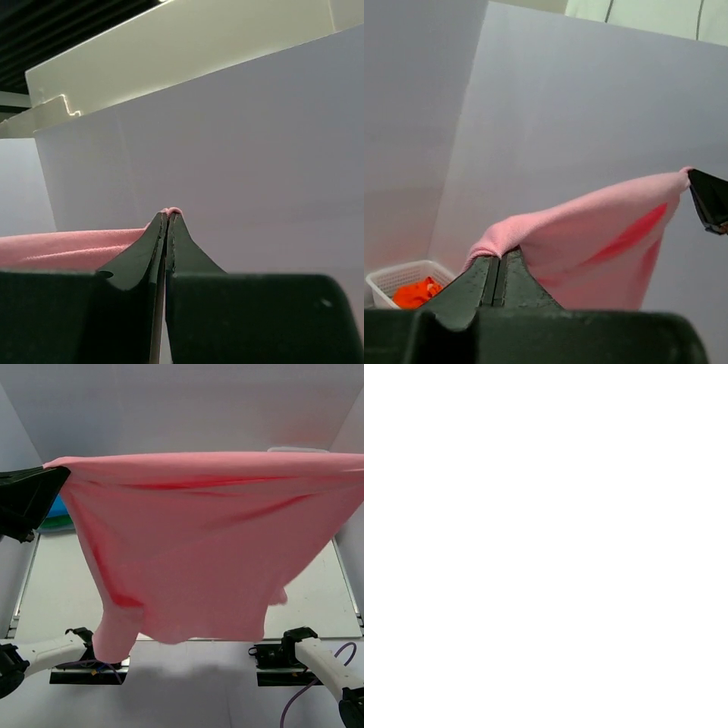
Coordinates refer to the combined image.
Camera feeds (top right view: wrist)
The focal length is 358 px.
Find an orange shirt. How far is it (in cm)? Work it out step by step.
Pixel: (416, 292)
Endpoints: (394, 302), (440, 286)
Apparent span = √((440 − 394)² + (302 − 286)²) = 49 px
True span ≈ 15.4 cm
Depth = focal length × true span ÷ apparent span = 358 × 15.4 ÷ 49 = 112.5 cm
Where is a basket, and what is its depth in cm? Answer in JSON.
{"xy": [405, 278], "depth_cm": 115.8}
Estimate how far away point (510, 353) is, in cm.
3.2
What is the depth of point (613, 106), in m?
0.852
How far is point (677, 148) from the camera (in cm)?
79.0
